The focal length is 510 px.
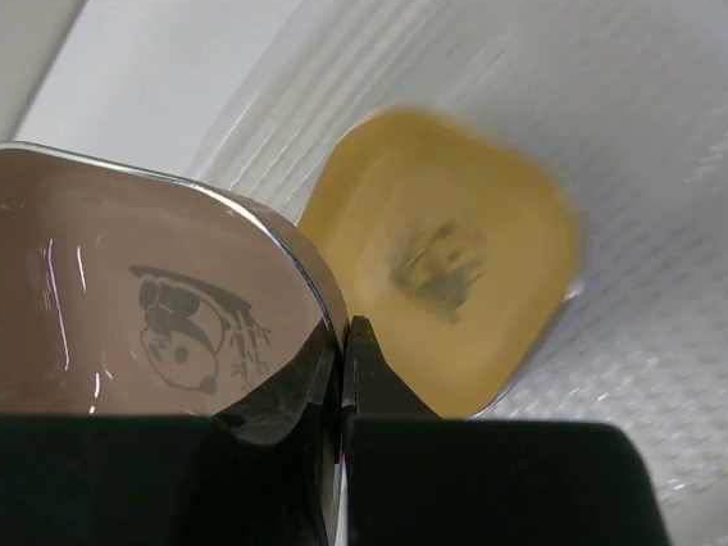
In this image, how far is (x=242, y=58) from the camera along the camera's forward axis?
0.404 metres

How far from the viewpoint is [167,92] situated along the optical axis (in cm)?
44.9

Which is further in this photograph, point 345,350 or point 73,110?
point 73,110

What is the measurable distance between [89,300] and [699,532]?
31.1 cm

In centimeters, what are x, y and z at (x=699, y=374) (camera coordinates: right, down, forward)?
(17.1, 5.2, 25.5)

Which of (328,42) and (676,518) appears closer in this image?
(676,518)

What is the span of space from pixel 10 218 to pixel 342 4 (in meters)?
0.274

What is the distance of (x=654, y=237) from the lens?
0.263m

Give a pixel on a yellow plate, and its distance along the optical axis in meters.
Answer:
(450, 263), 0.284 meters

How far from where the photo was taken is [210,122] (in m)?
0.422

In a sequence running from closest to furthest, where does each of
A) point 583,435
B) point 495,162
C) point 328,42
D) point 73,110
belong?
point 583,435, point 495,162, point 328,42, point 73,110

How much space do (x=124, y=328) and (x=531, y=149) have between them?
23.4cm

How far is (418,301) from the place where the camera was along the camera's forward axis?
294 mm

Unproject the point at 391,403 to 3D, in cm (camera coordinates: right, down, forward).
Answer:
(0.5, 2.1, 8.3)

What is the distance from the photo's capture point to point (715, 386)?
9.89 inches

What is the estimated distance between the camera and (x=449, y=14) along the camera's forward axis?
31.1 centimetres

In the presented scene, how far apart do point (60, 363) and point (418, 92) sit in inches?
9.86

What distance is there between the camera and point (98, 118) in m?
0.500
